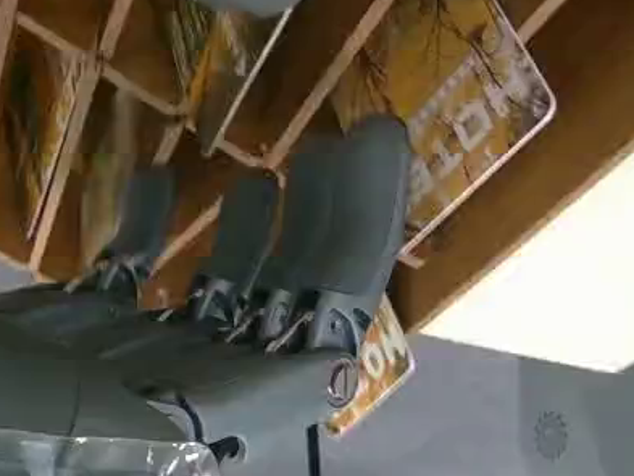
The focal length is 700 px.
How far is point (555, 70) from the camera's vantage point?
0.554 ft

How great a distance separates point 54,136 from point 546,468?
1.362 m

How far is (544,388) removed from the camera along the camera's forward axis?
139.1 cm

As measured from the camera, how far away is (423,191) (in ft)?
0.526

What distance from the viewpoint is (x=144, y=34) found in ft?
0.610

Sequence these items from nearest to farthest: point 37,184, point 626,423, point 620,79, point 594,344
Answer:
point 620,79, point 37,184, point 594,344, point 626,423

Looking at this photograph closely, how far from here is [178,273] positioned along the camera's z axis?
27.8 cm

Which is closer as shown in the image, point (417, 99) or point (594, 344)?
point (417, 99)

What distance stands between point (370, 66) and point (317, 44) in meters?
0.015

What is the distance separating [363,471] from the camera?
2.898 m

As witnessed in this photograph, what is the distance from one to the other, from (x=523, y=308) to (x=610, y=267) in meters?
0.063

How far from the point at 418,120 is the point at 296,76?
0.118 feet

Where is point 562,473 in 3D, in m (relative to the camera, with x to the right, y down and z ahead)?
(0.459, 0.442, 1.331)

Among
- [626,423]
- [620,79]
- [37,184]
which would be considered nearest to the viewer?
[620,79]

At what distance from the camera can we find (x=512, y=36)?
138 millimetres

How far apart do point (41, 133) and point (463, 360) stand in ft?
6.686

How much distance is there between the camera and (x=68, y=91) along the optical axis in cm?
20.8

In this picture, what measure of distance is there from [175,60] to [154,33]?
0.012 meters

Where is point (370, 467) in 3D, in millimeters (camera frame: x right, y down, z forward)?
(213, 924, 2858)

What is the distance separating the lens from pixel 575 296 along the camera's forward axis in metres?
0.461

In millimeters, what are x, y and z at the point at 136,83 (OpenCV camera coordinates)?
(-47, -40, 179)

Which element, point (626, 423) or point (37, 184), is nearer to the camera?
point (37, 184)

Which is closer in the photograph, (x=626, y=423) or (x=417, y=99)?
(x=417, y=99)
